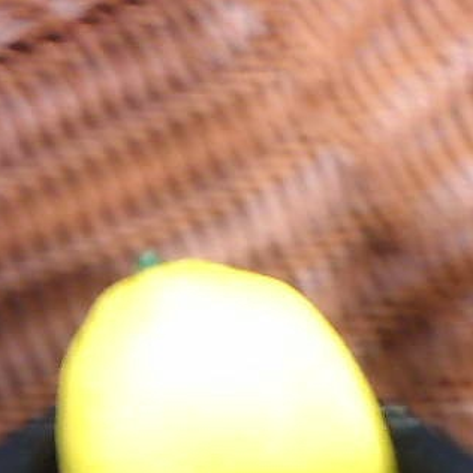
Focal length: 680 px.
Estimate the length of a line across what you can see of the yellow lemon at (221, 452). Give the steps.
Actual size ≈ 5.3 cm
Endpoints: (59, 452), (392, 452)
Apparent size = 392 - 59 = 333 px
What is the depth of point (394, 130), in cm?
14.3
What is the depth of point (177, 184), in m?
0.160
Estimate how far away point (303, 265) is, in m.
0.160
